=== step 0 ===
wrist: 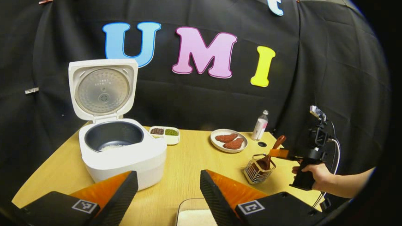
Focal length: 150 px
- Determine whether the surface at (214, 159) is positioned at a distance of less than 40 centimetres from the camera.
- No.
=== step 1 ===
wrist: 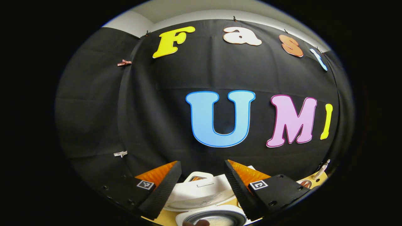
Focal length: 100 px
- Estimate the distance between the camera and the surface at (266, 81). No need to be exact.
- 39 centimetres.
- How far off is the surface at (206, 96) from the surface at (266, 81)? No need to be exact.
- 31 centimetres.
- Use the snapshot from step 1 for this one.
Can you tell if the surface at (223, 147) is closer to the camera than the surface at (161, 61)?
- Yes.
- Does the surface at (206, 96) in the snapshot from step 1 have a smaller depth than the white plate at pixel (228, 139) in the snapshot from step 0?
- Yes.
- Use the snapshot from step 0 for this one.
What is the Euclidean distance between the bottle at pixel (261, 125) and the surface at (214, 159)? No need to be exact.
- 35 centimetres.
